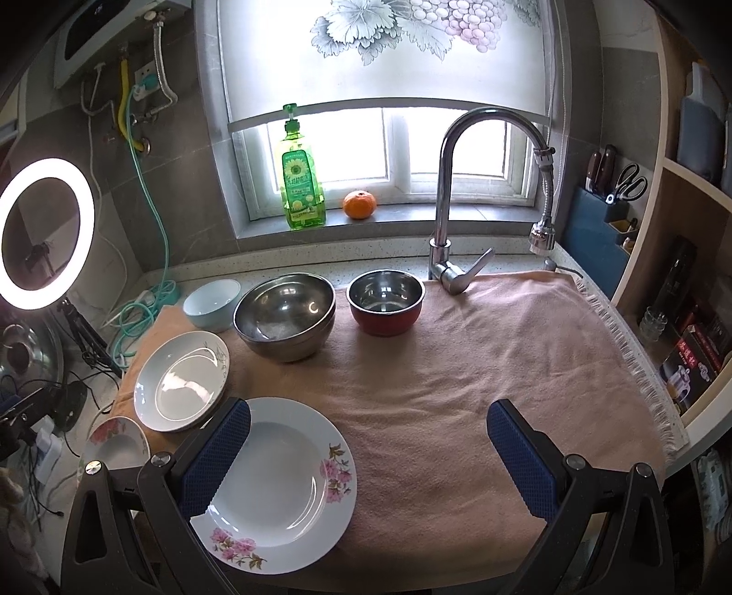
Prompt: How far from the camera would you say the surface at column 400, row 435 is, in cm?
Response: 29.7 centimetres from the camera.

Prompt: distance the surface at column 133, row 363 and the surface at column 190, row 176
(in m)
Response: It's about 0.418 metres.

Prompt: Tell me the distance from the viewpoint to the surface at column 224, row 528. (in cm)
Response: It's about 20.3 centimetres away.

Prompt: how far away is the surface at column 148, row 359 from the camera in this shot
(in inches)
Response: Maybe 14.2 inches.

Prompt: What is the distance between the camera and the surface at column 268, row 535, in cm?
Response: 20.7 centimetres or so.

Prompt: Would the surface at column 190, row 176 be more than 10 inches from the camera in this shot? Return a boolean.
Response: True

